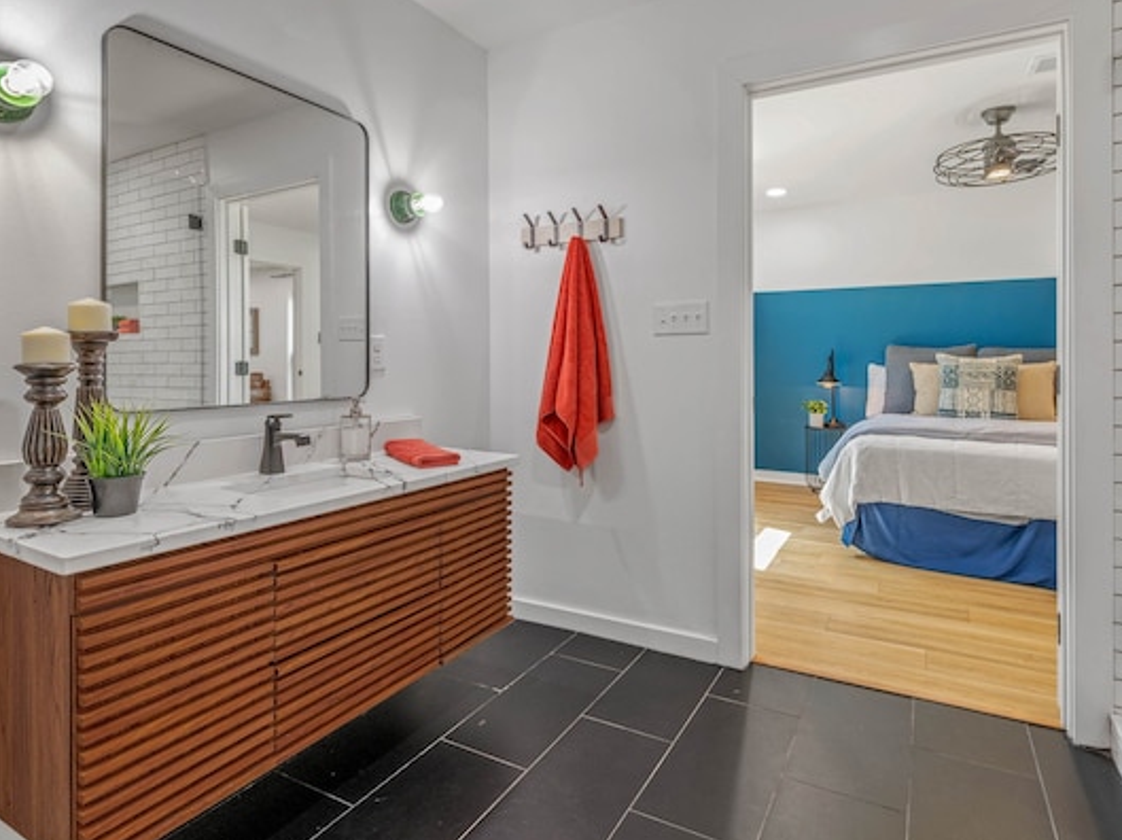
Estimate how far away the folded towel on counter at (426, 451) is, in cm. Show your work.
Edge pixels: (385, 442), (454, 465)
Actual span ≈ 24.1 cm
Apparent span = √((454 - 385)² + (465 - 442)²) = 73 px
Focal length ≈ 630 px
Distance from the camera = focal length × actual span / apparent span = 630 × 24.1 / 73 = 208.0 cm
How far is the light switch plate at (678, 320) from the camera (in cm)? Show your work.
Edge pixels: (653, 319), (709, 317)
Actual span ≈ 21.1 cm
Apparent span = √((709 - 653)² + (319 - 317)²) = 56 px
Distance from the camera = focal length × actual span / apparent span = 630 × 21.1 / 56 = 237.4 cm
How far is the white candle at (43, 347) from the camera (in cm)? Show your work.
Edge pixels: (20, 346), (71, 346)
Actual span ≈ 10.1 cm
Apparent span = 71 - 20 = 51 px
Distance from the camera = focal length × actual span / apparent span = 630 × 10.1 / 51 = 124.8 cm
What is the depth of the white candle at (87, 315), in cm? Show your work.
Edge pixels: (67, 315), (112, 315)
Actual span ≈ 9.5 cm
Apparent span = 112 - 67 = 45 px
Distance from the camera = focal length × actual span / apparent span = 630 × 9.5 / 45 = 133.0 cm
